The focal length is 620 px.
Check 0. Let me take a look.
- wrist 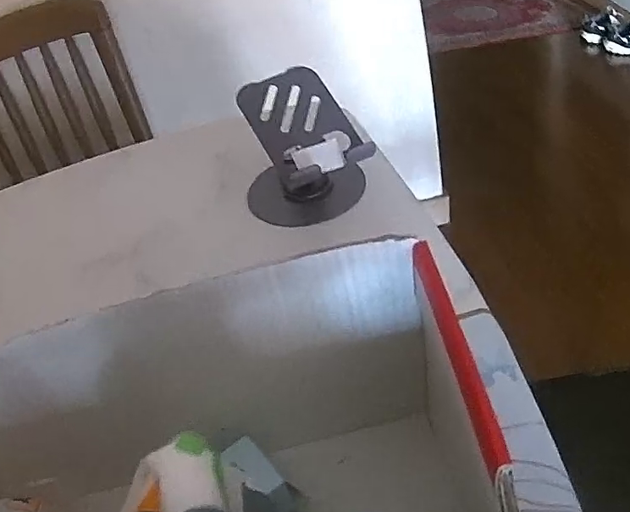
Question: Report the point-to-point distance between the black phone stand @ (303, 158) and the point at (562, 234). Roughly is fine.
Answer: around 124cm

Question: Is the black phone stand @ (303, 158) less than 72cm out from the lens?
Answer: yep

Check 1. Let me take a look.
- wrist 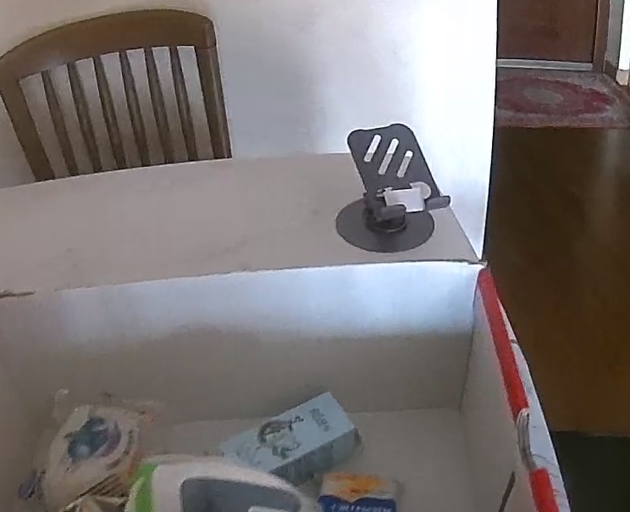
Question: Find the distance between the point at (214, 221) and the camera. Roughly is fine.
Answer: around 55cm

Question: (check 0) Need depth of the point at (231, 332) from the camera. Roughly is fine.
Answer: around 24cm

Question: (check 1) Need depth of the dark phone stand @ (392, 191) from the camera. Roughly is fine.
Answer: around 48cm

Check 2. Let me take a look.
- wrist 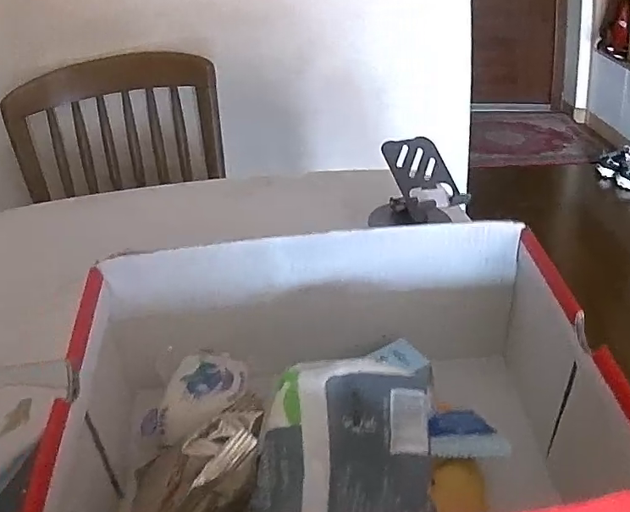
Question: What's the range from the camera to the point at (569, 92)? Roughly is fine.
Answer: around 299cm

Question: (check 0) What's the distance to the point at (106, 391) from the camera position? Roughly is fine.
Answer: around 24cm

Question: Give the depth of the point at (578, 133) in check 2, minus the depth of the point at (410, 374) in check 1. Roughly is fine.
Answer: 251cm

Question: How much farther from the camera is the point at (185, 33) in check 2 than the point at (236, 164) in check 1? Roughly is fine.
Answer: 60cm

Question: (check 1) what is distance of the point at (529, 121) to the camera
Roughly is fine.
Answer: around 238cm

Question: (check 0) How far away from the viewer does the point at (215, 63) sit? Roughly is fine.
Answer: around 117cm

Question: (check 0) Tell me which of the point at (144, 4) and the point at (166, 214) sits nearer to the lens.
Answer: the point at (166, 214)

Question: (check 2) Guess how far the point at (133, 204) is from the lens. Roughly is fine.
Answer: around 69cm

